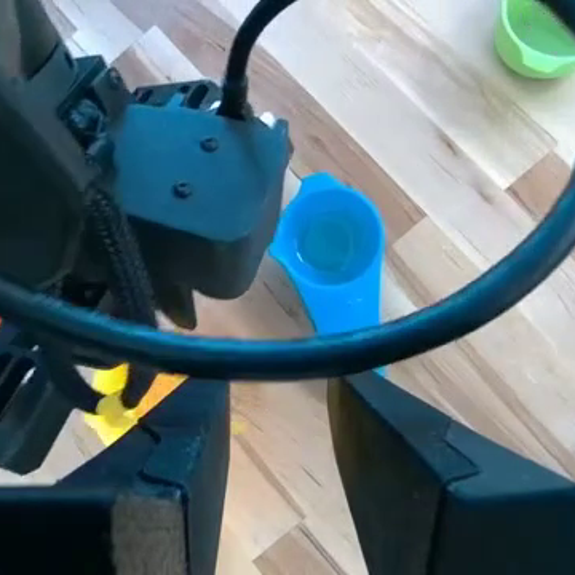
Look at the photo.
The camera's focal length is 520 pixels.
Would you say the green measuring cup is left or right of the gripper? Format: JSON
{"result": "right"}

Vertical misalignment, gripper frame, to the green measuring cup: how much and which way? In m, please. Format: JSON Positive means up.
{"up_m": 0.074}

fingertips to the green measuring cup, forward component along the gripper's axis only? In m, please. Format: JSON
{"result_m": 0.218}

